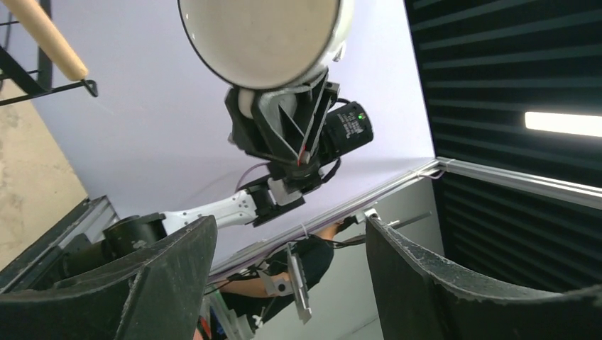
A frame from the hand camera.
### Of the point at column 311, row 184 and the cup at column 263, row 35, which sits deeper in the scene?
The point at column 311, row 184 is deeper.

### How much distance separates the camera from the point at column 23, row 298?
Somewhere near 4.9 centimeters.

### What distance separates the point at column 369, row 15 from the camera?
Roughly 82.4 centimeters.

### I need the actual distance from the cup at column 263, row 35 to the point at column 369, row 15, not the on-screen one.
roughly 73.6 centimeters

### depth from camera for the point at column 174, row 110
The camera is 73.1 centimeters from the point at column 174, row 110.

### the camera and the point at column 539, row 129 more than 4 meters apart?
No

